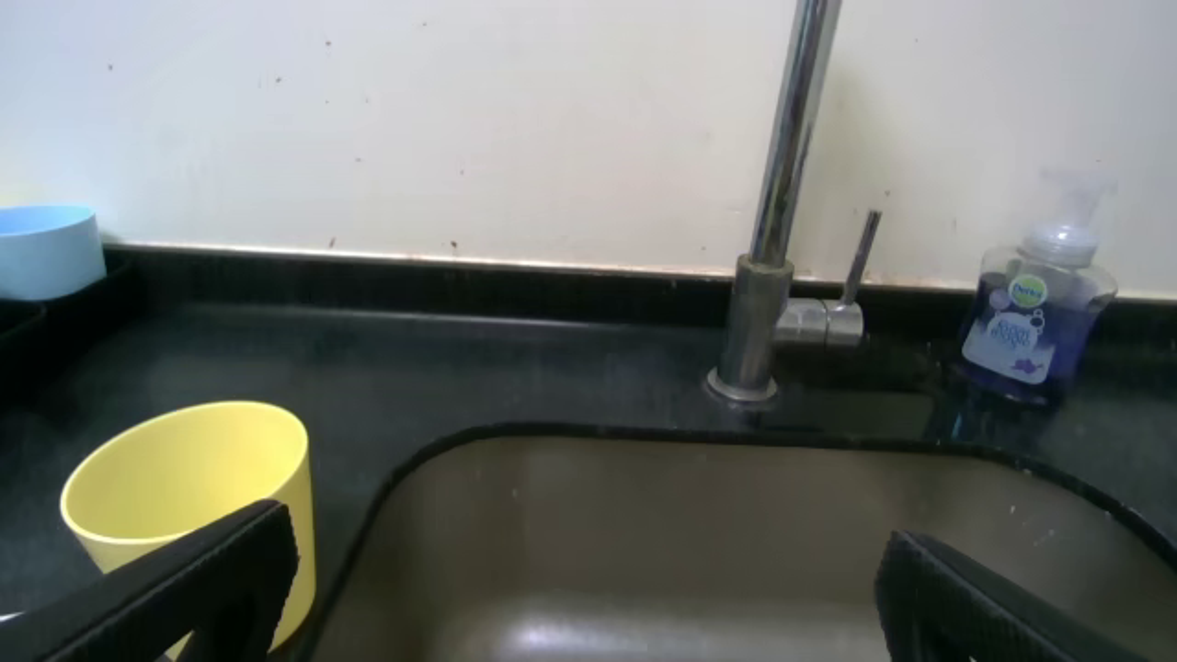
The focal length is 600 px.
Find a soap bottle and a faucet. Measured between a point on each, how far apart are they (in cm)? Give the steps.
Soap bottle: pixel (1043, 291), depth ≈ 37.9 cm
Faucet: pixel (769, 320), depth ≈ 36.5 cm
Difference in the image plane ≈ 18.1 cm
Depth difference = 37.9 − 36.5 = 1.4 cm
Straight-line distance = √(difference in the image plane² + depth difference²) = √(18.1² + 1.4²) = 18.2 cm
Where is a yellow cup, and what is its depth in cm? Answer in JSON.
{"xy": [214, 456], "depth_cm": 24.2}
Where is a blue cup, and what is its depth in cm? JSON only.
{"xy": [50, 241], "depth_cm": 38.3}
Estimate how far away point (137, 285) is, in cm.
44.4
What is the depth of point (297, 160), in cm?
43.7
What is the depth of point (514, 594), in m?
0.314
